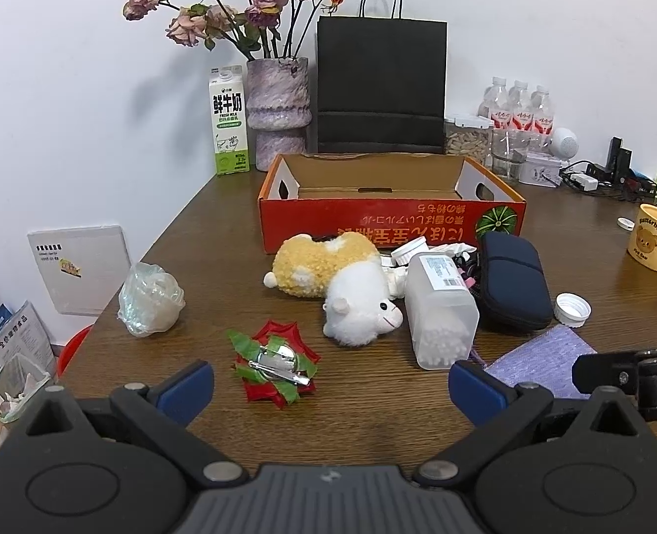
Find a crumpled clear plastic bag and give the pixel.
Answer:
[150, 301]

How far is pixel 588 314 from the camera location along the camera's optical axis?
30.7 cm

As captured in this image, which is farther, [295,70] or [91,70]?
[91,70]

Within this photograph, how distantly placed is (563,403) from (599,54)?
41.49 inches

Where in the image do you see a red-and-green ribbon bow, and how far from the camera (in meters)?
(276, 367), 0.249 meters

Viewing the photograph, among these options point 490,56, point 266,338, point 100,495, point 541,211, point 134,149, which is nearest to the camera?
point 100,495

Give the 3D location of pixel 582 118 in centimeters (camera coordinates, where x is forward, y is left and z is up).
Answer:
(75.3, -67.6, 40.1)

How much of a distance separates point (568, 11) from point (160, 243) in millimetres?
1048

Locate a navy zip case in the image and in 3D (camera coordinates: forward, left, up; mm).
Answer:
[513, 281], at (315, -173, -13)

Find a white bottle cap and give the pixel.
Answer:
(572, 309)

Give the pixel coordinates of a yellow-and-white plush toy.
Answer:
(335,283)

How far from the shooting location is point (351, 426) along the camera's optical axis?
0.24m

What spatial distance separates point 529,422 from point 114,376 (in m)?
0.32

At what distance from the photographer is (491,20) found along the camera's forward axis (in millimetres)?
656

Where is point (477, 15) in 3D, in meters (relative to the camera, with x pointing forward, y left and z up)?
(0.655, -0.342, 0.583)

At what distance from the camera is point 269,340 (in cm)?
25.6

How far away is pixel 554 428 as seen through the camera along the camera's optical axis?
7.7 cm

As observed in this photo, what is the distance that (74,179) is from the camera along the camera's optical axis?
87.4 cm

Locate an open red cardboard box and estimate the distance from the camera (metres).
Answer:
[392, 219], 0.423 metres

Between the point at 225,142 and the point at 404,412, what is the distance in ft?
2.20

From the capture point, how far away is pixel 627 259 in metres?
0.44

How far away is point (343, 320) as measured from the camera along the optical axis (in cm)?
29.0
